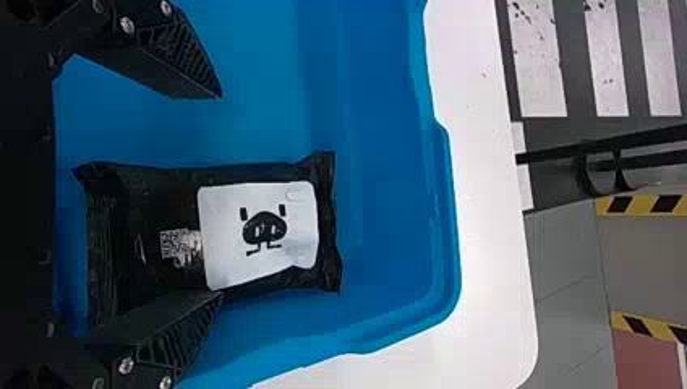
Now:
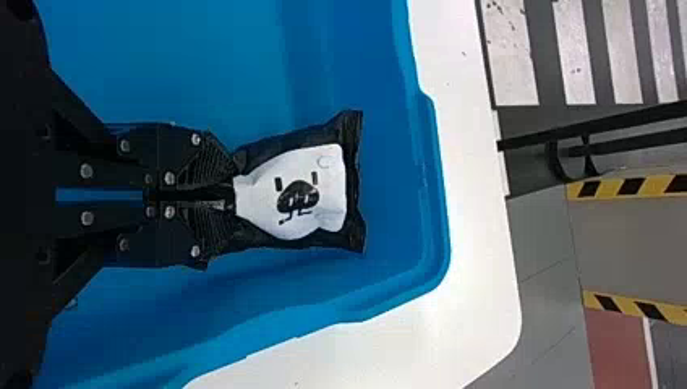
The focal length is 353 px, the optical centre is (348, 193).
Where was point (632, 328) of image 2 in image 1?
[665, 352]
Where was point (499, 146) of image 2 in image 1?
[523, 160]
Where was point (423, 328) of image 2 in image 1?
[433, 353]
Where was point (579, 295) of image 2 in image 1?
[606, 315]
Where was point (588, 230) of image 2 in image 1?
[617, 248]
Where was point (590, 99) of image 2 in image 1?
[623, 111]
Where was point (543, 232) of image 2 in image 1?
[568, 248]
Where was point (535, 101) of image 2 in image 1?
[563, 112]
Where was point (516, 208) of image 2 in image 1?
[537, 222]
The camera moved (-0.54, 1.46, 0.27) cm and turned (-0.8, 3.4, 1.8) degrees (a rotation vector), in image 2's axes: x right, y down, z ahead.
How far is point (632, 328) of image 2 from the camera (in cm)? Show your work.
Same point in image 1: (665, 352)
Lens distortion: small
Without the rotation = (665, 352) rotated by (0.8, -3.4, -1.8) degrees = (632, 329)
Disparity in y = 329 - 328 = 1 px, too small to triangulate
Depth ≈ 231.1 cm
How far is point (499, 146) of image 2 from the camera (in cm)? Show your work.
Same point in image 1: (523, 160)
Lens distortion: small
Without the rotation = (523, 160) rotated by (0.8, -3.4, -1.8) degrees = (497, 151)
Disparity in y = 151 - 146 = 5 px, too small to triangulate
Depth ≈ 147.1 cm
